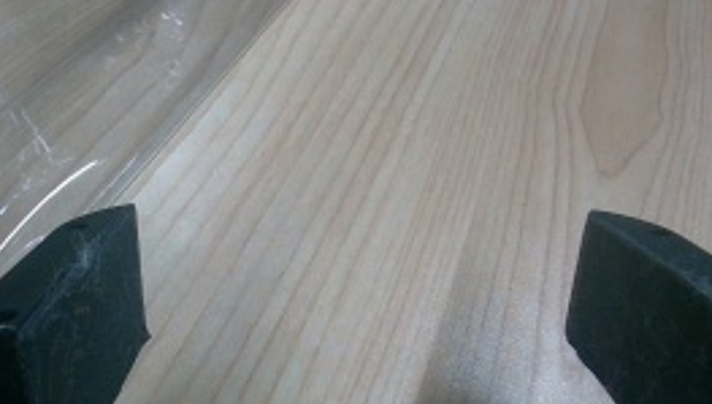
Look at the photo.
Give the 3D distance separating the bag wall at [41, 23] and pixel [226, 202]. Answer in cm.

Looks like 8.3 cm.

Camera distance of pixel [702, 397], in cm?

About 6.7 cm from the camera.

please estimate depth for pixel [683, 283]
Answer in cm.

Around 7.0 cm.

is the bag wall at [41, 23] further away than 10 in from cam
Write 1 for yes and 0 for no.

0

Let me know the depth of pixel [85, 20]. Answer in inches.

It's roughly 6.5 in from the lens.

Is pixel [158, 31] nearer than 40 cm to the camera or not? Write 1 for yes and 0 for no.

1

